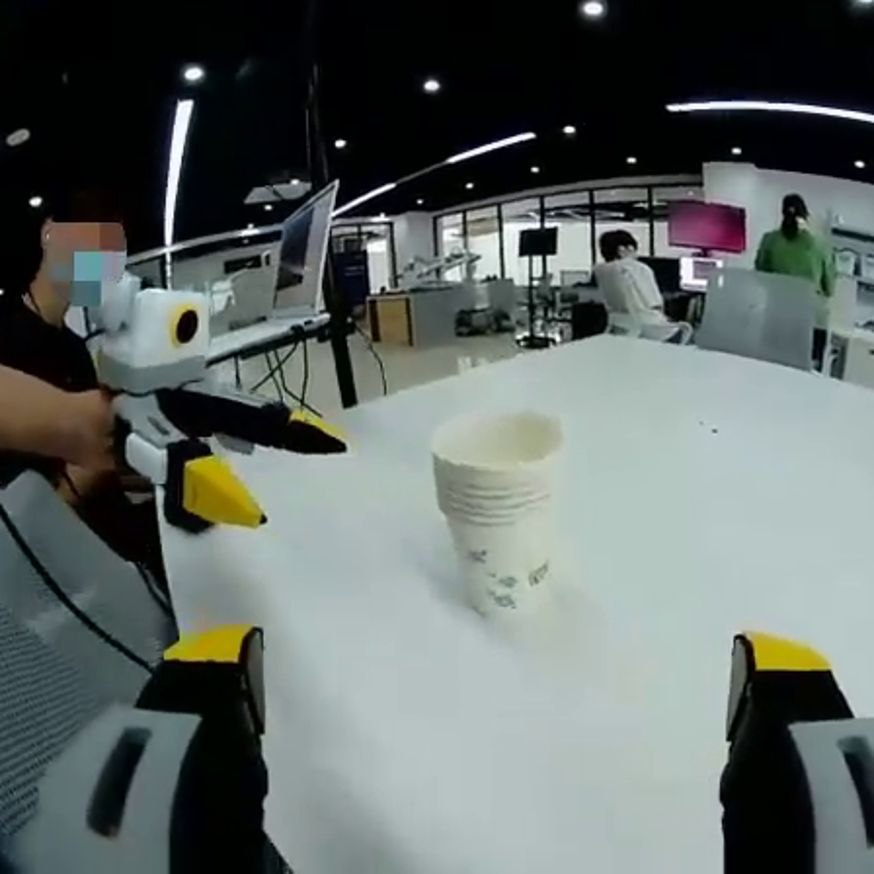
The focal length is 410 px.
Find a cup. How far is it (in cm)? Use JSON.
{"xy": [512, 562], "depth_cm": 22.5}
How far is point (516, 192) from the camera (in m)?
4.908
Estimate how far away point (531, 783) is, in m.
0.140
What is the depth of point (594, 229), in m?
4.839
